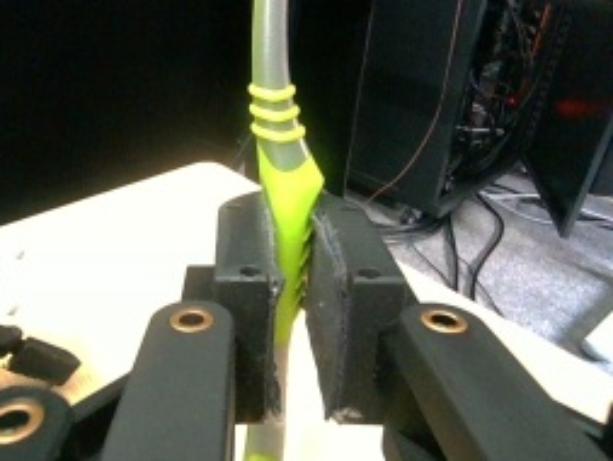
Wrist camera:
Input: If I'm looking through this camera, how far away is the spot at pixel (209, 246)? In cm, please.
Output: 49.4 cm
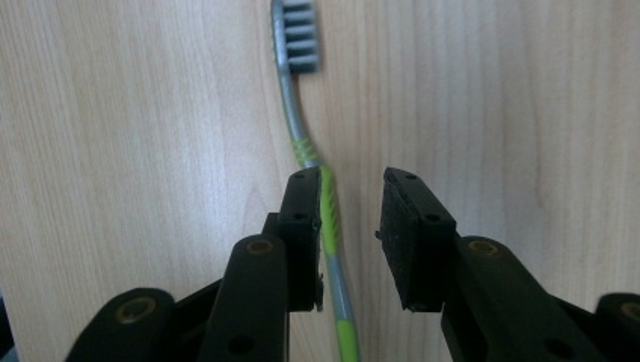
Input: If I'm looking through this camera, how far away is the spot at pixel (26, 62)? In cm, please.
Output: 13.8 cm
